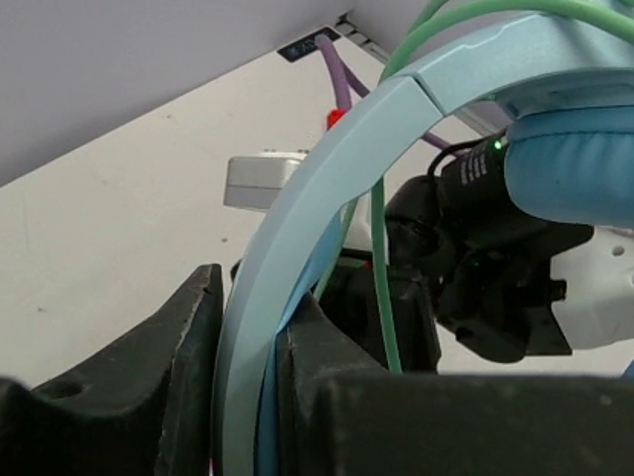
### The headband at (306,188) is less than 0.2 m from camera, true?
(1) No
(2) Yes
2

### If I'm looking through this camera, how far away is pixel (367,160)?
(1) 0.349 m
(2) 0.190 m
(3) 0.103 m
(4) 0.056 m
3

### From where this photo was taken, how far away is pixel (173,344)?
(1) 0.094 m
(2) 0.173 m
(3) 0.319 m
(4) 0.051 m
1

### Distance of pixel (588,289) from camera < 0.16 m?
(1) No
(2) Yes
1

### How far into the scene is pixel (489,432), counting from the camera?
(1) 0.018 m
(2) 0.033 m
2

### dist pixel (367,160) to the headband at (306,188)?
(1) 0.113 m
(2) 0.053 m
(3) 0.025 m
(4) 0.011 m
4

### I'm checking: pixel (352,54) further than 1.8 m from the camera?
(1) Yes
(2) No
2

